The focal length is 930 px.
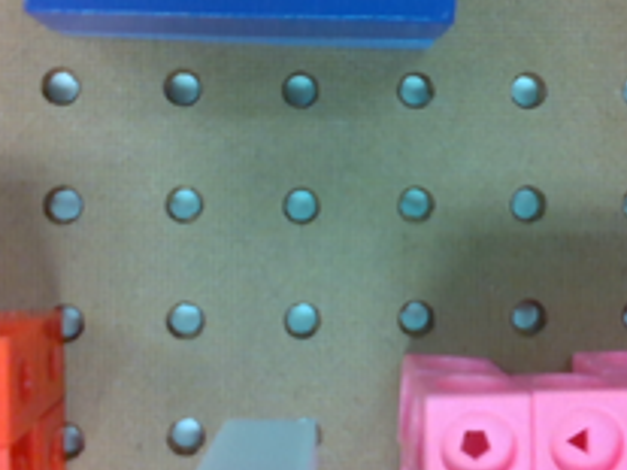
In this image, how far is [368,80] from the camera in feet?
0.67

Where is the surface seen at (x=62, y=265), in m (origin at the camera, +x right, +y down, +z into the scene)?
(-0.054, 0.006, 0.204)

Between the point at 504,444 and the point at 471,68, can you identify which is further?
the point at 471,68

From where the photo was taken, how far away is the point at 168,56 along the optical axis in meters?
0.20

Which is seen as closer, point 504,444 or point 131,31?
point 504,444

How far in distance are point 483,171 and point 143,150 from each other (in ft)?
0.24

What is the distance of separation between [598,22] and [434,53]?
0.123 feet

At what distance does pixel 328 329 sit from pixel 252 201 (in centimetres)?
3.3

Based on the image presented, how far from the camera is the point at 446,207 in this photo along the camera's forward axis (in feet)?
0.67

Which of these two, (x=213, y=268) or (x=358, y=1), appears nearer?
(x=358, y=1)

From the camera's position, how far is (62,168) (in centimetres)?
20.3

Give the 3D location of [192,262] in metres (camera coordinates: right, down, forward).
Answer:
(-0.026, 0.006, 0.204)

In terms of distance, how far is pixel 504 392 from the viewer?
17.1cm

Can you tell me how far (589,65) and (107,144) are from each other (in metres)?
0.11

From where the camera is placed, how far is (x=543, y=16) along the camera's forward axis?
20.4 cm

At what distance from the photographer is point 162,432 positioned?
206mm

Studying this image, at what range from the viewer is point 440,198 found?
20.5cm

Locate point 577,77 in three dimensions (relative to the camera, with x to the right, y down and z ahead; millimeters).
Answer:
(59, -35, 205)

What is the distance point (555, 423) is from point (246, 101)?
0.09 metres

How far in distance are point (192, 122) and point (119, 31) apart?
0.080 ft

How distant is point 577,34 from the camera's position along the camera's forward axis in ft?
0.67
